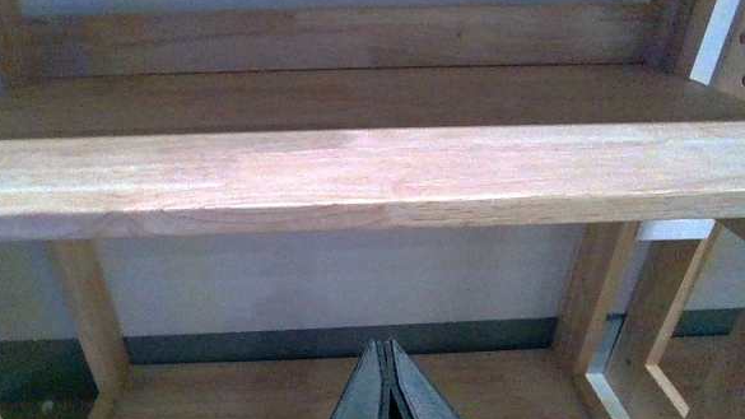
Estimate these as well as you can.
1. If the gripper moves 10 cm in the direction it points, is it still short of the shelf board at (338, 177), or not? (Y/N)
Y.
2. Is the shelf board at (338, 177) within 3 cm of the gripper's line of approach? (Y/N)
N.
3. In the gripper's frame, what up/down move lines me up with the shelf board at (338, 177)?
4.5 cm down.
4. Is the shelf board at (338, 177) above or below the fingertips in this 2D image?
Above.
